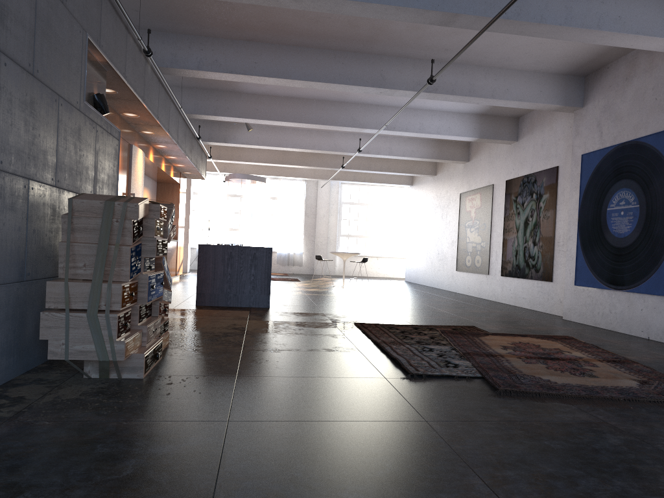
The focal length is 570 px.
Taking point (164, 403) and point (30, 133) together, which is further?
point (30, 133)

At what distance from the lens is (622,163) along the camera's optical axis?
820 centimetres

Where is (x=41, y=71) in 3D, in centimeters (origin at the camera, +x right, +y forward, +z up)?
(-220, 402, 133)

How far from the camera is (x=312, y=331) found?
22.1ft

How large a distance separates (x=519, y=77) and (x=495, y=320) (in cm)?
387

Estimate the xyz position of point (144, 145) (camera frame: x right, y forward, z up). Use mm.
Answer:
(-3633, 9828, 1985)

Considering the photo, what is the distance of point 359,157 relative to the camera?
17.5m

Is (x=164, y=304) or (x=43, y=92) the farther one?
(x=164, y=304)

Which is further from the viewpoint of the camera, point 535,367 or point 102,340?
point 535,367

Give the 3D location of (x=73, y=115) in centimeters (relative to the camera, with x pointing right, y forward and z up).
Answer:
(-233, 472, 120)

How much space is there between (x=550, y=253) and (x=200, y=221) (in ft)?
49.5

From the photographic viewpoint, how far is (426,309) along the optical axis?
10124 millimetres

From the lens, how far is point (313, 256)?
75.3 feet

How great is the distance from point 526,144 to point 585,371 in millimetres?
7845

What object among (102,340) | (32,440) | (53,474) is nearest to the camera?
(53,474)

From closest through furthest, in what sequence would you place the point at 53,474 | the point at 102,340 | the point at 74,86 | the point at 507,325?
the point at 53,474
the point at 102,340
the point at 74,86
the point at 507,325

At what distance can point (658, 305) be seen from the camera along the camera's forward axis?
7333 millimetres

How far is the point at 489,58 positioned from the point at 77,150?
20.2ft

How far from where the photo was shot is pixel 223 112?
11.2 metres

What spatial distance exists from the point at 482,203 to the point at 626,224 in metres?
6.05

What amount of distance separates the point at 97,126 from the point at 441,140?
10.8m

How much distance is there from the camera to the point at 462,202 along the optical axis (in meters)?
15.4

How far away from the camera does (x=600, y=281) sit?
28.2 feet
